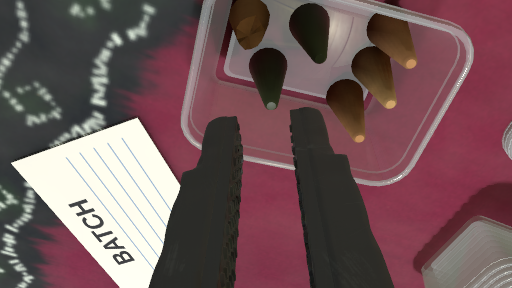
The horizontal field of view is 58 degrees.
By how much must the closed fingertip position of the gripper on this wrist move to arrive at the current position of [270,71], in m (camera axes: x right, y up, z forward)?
(0.003, 0.027, 0.026)

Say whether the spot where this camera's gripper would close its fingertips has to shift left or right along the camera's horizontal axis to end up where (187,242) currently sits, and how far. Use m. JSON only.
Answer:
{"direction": "left", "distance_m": 0.019}

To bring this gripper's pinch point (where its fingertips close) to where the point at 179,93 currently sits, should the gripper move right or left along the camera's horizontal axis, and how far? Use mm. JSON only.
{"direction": "left", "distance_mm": 41}

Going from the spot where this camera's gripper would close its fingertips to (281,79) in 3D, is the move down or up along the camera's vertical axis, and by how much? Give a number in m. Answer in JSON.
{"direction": "up", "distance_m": 0.023}

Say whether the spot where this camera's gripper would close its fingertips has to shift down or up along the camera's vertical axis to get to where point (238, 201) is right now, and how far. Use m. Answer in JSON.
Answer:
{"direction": "down", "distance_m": 0.021}

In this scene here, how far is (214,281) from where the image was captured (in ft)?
0.30

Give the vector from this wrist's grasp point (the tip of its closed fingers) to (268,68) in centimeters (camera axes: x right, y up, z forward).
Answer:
(0.2, 2.8, 2.8)

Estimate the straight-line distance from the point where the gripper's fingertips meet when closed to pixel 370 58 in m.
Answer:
0.07

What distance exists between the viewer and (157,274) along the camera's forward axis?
94 mm

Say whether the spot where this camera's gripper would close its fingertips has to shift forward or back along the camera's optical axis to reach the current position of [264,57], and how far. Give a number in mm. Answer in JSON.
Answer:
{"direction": "forward", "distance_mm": 34}

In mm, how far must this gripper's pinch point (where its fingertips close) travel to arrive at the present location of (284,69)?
46

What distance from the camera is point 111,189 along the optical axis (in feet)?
0.83

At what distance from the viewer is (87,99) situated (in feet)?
0.74

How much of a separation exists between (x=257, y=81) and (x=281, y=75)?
11 mm

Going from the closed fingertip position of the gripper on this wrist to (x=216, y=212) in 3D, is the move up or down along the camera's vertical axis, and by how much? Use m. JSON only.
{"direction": "down", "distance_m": 0.021}

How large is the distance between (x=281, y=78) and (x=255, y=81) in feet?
0.04

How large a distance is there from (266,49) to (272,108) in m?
0.04

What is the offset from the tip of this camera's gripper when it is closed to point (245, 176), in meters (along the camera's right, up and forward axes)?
(-0.009, -0.022, 0.085)

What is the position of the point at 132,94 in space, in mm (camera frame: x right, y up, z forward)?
(-60, 24, 223)

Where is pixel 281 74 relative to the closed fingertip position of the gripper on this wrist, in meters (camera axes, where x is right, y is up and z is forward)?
(0.007, 0.026, 0.029)
